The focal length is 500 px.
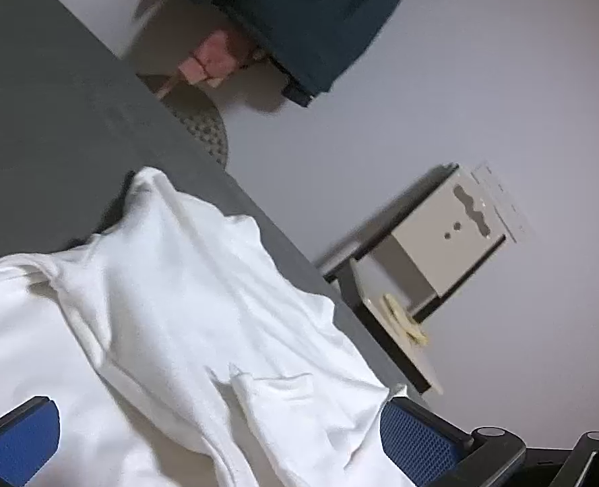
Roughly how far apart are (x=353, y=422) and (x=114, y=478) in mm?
258

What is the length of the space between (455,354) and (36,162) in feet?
6.383

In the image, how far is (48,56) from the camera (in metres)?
0.384

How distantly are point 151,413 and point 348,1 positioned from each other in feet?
4.357

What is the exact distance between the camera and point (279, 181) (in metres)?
1.791

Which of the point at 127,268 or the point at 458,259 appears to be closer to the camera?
the point at 127,268

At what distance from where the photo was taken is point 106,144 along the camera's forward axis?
0.365 meters

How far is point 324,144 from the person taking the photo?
1760mm

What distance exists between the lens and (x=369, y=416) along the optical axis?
42.5 centimetres

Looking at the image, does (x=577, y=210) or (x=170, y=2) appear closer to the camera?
(x=170, y=2)

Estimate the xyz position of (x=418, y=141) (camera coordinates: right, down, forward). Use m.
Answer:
(0.433, -0.368, 1.764)

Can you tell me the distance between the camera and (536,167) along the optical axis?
1785 mm

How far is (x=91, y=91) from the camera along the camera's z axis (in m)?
0.418

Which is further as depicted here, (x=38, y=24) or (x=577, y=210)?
(x=577, y=210)

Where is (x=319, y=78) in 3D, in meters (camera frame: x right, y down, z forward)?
(0.067, -0.479, 1.419)

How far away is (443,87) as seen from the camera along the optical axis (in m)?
1.697

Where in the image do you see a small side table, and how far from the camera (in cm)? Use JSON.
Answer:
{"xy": [414, 297], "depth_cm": 184.8}

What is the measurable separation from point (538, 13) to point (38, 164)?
74.34 inches
